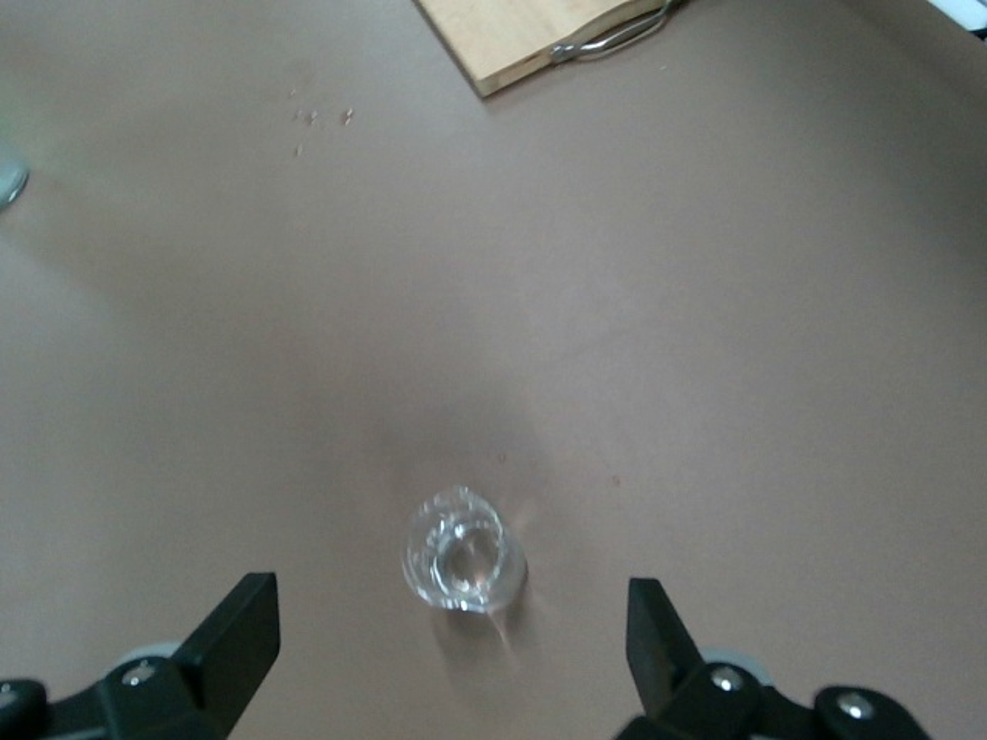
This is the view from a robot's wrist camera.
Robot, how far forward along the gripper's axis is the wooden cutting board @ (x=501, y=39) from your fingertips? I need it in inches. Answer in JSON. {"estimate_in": 13}
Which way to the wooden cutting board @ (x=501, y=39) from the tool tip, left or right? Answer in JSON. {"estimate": "right"}
